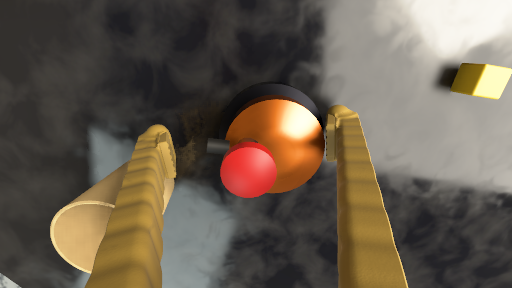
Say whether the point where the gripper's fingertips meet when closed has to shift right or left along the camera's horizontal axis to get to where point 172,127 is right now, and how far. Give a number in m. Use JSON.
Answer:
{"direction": "left", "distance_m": 0.077}

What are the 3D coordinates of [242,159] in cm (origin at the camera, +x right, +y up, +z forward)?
(-0.8, -0.9, 14.9)

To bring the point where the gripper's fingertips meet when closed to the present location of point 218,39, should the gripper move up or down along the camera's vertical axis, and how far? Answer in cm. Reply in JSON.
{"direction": "up", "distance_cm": 8.5}

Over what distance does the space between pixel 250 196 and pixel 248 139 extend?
0.152ft

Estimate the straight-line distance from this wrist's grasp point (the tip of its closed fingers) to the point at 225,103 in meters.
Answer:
0.040

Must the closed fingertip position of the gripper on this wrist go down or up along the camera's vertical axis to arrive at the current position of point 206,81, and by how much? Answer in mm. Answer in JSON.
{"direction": "up", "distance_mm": 51}

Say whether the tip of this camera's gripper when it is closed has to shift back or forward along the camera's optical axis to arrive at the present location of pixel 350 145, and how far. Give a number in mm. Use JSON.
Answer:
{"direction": "back", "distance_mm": 79}

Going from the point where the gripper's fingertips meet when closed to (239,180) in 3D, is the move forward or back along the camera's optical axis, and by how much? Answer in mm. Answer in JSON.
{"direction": "back", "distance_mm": 81}

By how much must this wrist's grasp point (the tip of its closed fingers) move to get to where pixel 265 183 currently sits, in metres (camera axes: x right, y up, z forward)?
(0.013, -0.033, -0.078)

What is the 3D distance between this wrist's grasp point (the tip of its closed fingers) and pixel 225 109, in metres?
0.036

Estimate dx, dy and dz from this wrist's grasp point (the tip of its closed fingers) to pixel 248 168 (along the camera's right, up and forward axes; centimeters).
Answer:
(0.2, -2.3, -8.4)

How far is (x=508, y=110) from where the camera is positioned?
25.1 centimetres

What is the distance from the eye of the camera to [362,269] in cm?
7.2

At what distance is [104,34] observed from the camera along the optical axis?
217 millimetres

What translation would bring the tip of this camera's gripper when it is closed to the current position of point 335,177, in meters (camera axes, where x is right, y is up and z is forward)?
(0.095, -0.046, 0.040)

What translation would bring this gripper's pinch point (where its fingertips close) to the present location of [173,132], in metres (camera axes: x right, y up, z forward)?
(-0.077, 0.003, 0.017)

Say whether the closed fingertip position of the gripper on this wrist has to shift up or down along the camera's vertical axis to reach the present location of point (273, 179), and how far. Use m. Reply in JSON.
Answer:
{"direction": "down", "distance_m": 0.031}

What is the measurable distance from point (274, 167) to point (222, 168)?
3.3cm

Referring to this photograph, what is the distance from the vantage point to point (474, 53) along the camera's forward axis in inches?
9.08

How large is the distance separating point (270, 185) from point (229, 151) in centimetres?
3.4
